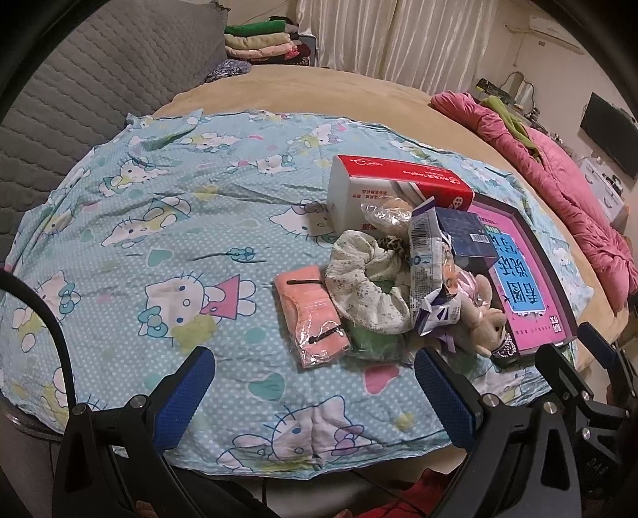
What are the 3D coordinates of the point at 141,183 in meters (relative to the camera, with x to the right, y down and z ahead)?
(-0.282, -0.154, 0.298)

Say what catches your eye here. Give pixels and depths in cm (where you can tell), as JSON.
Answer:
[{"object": "blue cartoon-print sheet", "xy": [159, 222], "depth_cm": 27.6}, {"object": "pale floral scrunchie", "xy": [367, 283], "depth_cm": 20.1}, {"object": "clear bag", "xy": [311, 314]}]

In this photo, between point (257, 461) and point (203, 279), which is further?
point (203, 279)

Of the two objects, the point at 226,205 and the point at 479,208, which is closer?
the point at 226,205

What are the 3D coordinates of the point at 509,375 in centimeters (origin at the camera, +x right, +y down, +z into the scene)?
(22.8, 11.4, 20.6)

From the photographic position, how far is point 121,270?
21.0 cm

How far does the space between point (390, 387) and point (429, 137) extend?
2.367ft

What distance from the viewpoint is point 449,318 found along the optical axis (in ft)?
0.583

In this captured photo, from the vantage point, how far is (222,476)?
0.153m

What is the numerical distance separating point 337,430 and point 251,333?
11.2 cm

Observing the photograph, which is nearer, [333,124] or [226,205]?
[226,205]

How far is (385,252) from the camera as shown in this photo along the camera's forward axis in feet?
0.721

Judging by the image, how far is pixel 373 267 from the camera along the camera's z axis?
0.724 ft

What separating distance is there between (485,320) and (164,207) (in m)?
0.406

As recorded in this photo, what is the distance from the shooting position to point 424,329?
17.2 centimetres

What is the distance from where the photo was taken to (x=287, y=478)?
166mm

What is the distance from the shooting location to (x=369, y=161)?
0.873 feet

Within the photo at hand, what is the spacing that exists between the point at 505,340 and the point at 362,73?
295.5cm
